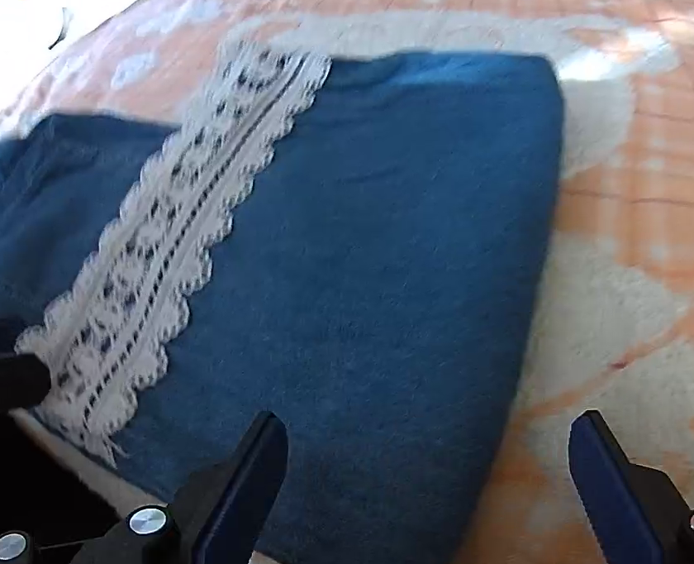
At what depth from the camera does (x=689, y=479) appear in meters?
0.106

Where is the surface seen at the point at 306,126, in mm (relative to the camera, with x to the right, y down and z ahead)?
(-19, -68, 217)

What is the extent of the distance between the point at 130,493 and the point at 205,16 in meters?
0.519

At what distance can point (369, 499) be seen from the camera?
12.1 centimetres

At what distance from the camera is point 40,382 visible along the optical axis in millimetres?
147

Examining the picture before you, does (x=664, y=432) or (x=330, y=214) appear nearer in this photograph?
(x=664, y=432)

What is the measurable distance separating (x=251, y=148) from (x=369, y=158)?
0.053 metres

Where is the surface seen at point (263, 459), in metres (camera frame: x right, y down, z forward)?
(-0.018, 0.037, 0.102)

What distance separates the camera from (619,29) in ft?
0.967

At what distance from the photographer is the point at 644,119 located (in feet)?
0.710

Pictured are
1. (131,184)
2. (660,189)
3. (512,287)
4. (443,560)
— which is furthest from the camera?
(131,184)

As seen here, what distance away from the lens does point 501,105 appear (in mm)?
200

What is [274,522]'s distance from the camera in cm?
12.4

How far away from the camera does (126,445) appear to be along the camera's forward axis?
0.483 feet

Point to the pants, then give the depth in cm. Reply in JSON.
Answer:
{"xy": [384, 265], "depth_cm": 16.8}

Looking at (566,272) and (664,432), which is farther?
(566,272)

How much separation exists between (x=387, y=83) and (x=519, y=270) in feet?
0.393

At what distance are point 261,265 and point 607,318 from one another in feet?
0.386
